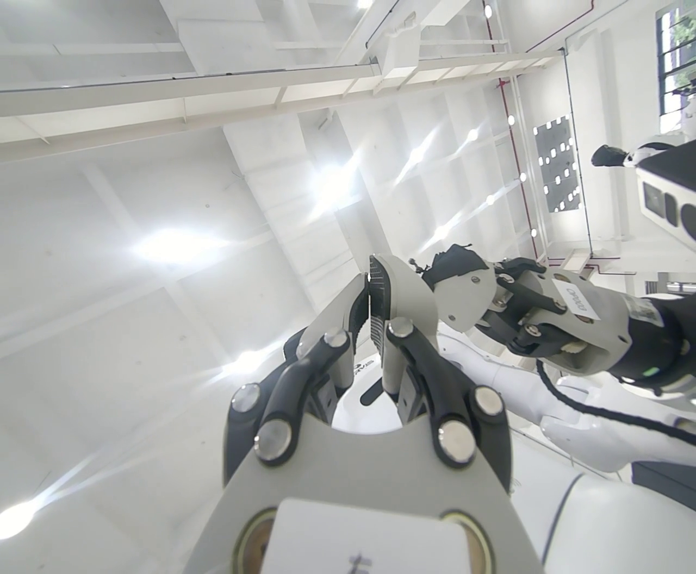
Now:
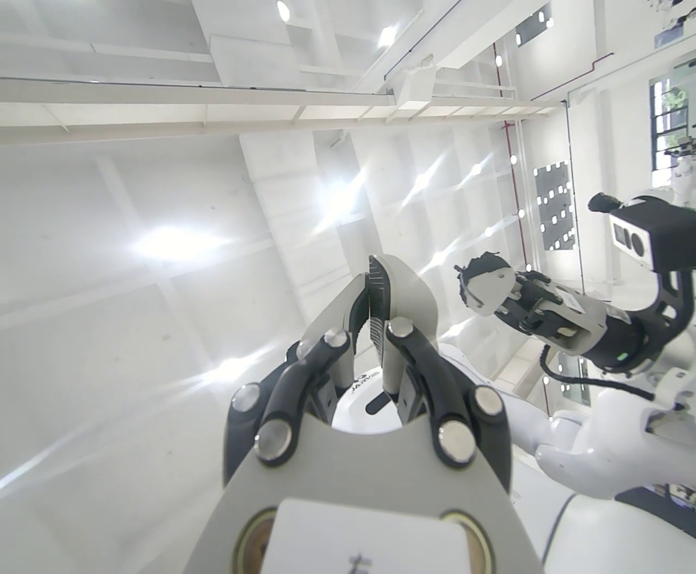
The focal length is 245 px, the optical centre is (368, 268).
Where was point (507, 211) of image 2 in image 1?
[507, 176]
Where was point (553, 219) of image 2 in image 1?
[557, 180]
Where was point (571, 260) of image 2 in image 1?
[577, 220]
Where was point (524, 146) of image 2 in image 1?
[522, 104]
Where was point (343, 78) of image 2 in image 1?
[323, 51]
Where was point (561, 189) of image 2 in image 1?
[563, 146]
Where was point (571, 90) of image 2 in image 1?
[569, 35]
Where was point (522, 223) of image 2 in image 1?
[525, 187]
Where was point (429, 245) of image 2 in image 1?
[430, 220]
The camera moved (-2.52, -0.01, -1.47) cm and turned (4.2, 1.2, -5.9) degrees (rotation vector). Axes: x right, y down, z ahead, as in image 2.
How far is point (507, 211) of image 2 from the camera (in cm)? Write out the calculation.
Match in image 1: (507, 176)
Lens distortion: small
Corrected for the turn = (507, 176) rotated by (-4.2, -1.2, 5.9) degrees = (505, 211)
Parallax in x = 505 - 507 = -2 px, too small to triangulate
Estimated depth: about 575.0 cm
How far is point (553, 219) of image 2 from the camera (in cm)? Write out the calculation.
Match in image 1: (557, 180)
Lens distortion: small
Corrected for the turn = (557, 180) rotated by (-4.2, -1.2, 5.9) degrees = (552, 220)
Parallax in x = 552 - 553 = -1 px, too small to triangulate
Estimated depth: about 600.1 cm
